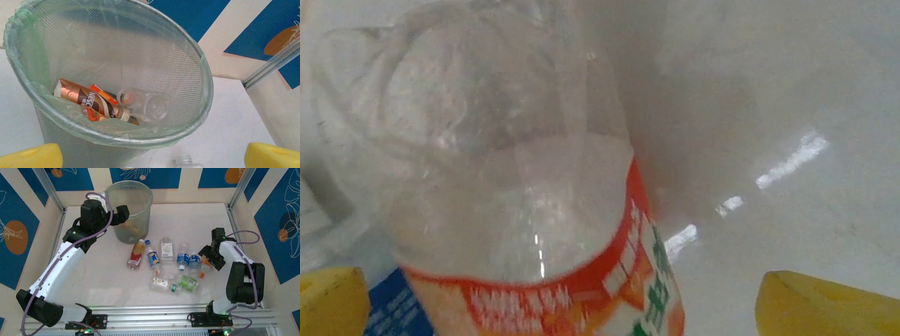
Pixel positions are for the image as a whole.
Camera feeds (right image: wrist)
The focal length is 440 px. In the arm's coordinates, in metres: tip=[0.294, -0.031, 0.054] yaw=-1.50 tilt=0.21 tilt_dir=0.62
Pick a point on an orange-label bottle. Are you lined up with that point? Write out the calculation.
Orange-label bottle: at (534, 231)
Where the gripper would land: (561, 289)
Gap right in the image: about -0.002 m
Gap up in the image: about 0.024 m
Image right, in the arm's axes = (cos(yaw), sin(yaw)) = (cos(-1.50), sin(-1.50)) = (0.071, -0.997)
Image up, in the arm's axes = (-sin(yaw), cos(yaw)) = (0.997, 0.071)
Move = gap right * image right + gap up * image up = -0.002 * (0.071, -0.997) + 0.024 * (0.997, 0.071) = (0.024, 0.004) m
Target = tip + move = (0.294, -0.031) + (0.024, 0.004) = (0.318, -0.027) m
Distance to move = sqrt(0.024^2 + 0.004^2) = 0.024 m
Lined up (within 0.02 m)? 0.024 >= 0.02, so no
